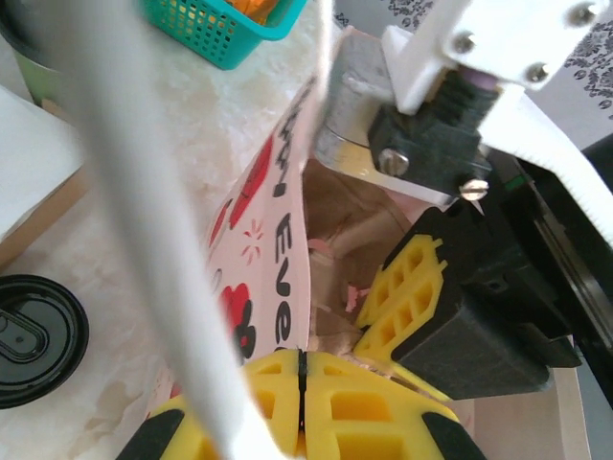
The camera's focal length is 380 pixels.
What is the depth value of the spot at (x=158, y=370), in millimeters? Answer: 324 mm
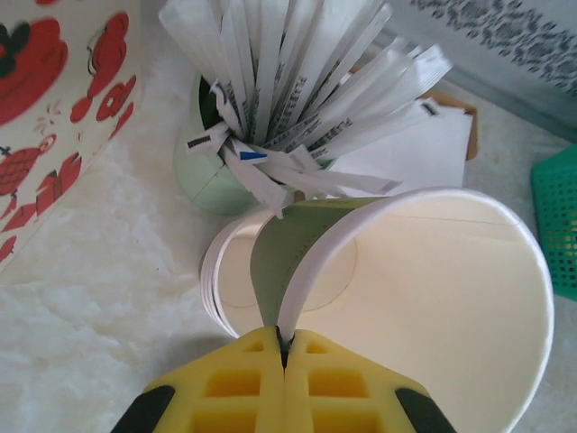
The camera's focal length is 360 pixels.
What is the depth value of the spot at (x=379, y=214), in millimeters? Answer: 84 mm
